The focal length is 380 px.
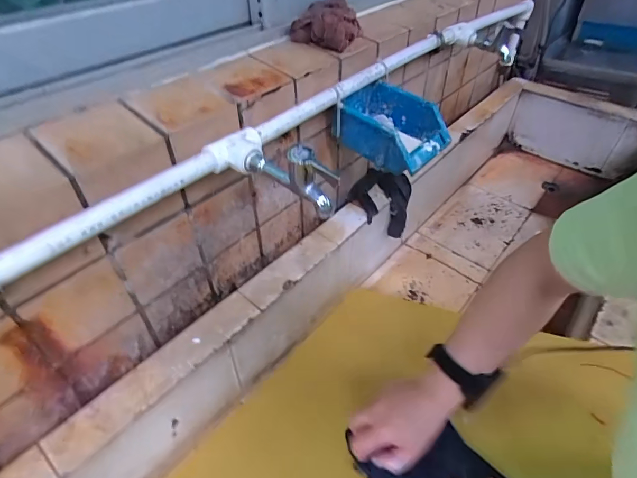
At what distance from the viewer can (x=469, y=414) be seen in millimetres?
506

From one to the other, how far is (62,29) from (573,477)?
0.749 m

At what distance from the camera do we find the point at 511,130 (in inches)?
49.38

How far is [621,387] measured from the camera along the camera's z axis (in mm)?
478

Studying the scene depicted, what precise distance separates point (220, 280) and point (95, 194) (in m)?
0.257

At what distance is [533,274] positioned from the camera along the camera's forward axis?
0.426 metres

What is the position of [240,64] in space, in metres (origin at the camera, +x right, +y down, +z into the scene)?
(-0.114, -0.254, 0.549)

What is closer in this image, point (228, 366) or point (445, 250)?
point (228, 366)

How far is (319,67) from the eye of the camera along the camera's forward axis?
0.579 metres

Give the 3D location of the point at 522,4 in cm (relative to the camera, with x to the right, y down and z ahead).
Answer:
(54.3, -62.9, 101.5)

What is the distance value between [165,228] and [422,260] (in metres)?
0.626

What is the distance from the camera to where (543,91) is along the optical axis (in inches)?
44.93

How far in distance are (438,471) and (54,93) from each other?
61.9 cm

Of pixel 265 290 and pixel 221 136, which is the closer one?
pixel 221 136

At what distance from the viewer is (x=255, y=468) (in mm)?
569

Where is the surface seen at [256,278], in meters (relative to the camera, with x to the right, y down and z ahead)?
(-0.102, 0.063, 0.625)

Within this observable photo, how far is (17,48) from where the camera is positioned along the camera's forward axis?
15.72 inches

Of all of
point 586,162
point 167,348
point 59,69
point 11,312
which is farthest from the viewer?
point 586,162

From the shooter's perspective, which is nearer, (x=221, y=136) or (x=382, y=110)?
(x=221, y=136)

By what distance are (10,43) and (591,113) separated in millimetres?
1306

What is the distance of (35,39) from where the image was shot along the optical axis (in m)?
0.411

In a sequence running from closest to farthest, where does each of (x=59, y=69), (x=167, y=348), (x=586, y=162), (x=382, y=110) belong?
(x=59, y=69)
(x=167, y=348)
(x=382, y=110)
(x=586, y=162)

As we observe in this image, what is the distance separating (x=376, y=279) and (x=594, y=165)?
2.652ft
